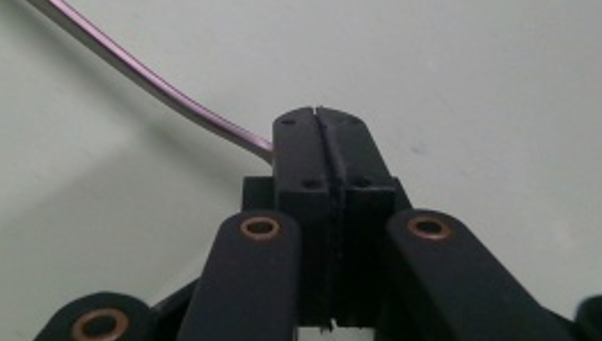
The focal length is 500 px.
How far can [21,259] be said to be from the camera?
10.0 centimetres

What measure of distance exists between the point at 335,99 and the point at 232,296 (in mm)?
105

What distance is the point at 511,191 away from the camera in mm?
181

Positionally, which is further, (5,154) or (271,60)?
(271,60)

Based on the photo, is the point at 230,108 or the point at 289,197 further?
the point at 230,108

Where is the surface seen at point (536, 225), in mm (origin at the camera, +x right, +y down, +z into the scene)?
(82, 19, 181)

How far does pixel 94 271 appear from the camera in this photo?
4.18 inches

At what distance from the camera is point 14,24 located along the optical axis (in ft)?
0.380

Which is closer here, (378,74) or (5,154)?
(5,154)

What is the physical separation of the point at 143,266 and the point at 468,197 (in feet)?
0.356

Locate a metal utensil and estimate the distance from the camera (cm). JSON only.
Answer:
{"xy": [72, 19], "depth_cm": 12.2}

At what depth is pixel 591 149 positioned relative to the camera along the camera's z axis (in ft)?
0.692

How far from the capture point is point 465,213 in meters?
0.167

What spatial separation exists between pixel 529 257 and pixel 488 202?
0.023m

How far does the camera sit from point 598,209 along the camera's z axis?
0.201 m

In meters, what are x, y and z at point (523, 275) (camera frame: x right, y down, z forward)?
(0.072, 0.034, 0.170)

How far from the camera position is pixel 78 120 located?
0.379 feet

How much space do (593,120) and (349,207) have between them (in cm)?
18.4
